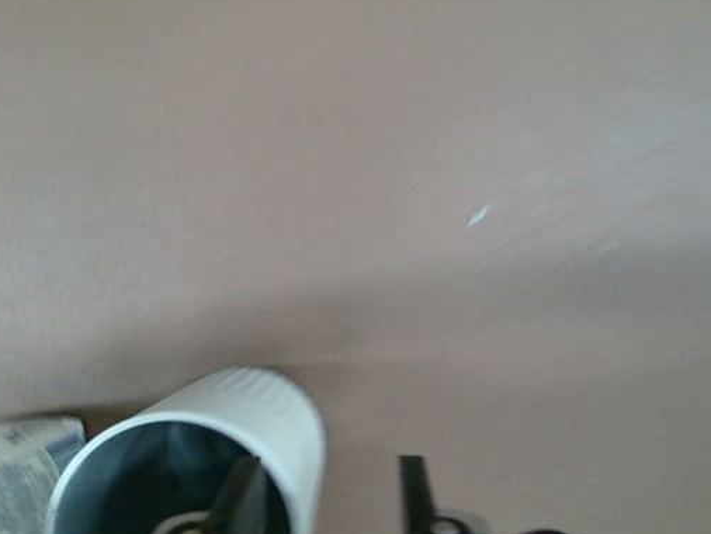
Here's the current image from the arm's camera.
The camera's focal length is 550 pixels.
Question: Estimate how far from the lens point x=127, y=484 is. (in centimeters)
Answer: 19.7 centimeters

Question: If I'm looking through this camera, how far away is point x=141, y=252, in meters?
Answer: 0.257 meters

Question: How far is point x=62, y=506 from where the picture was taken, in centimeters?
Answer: 17.0 centimeters

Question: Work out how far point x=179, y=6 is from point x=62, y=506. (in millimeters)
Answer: 214 millimeters

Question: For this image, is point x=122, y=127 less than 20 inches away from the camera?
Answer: Yes

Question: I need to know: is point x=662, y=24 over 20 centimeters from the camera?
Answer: Yes

